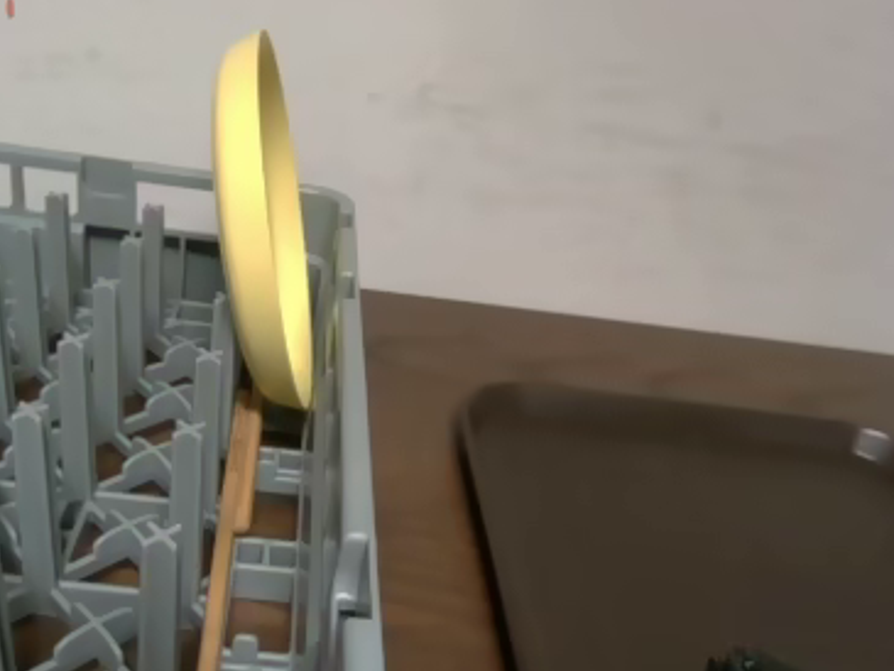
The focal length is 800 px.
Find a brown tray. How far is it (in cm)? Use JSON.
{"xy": [701, 527], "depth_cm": 41.5}
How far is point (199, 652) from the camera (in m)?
0.29
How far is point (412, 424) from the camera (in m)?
0.46
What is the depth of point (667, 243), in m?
0.60
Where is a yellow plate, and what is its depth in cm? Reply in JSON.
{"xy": [255, 157], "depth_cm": 31.6}
